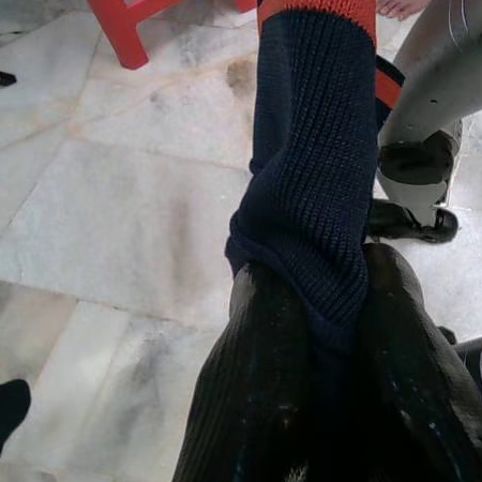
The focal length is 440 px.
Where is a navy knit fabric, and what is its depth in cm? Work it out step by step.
Location: (299, 221)
Edges: (293, 286), (337, 17)
Size in the image = sqrt((337 - 293)^2 + (286 - 17)^2) = 273 px
True size: about 4.6 cm
Depth = focal length * true size / size in the image = 440 * 4.6 / 273 = 7.4 cm
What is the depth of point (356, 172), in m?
0.073
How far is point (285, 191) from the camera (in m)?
0.070
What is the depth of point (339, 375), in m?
0.065
